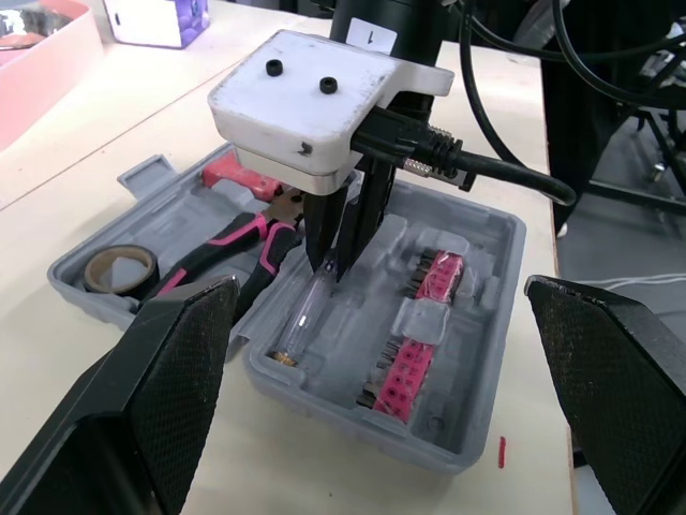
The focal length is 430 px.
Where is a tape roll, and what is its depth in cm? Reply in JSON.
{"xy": [99, 265], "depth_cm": 24.8}
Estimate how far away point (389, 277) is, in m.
0.265
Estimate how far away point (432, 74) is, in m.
0.170
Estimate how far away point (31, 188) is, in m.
0.315
